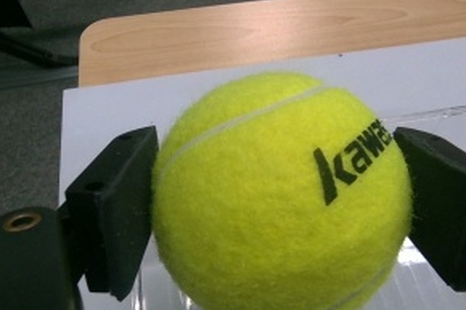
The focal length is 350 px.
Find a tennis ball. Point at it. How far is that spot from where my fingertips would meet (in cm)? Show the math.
Where the fingertips would meet: pixel (267, 166), depth ≈ 10.8 cm
Tennis ball: pixel (282, 183), depth ≈ 7.6 cm
Ahead = object depth - fingertip depth = 7.6 - 10.8 = -3.2 cm
Right of the fingertips ≈ 0.2 cm
Down from the fingertips ≈ 0.5 cm
Distance = sqrt(ahead^2 + right^2 + down^2) = sqrt((-3.2)^2 + 0.2^2 + 0.5^2) = 3.2 cm
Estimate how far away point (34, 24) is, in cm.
128.2
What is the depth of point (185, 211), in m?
0.084
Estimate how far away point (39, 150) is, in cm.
103.2
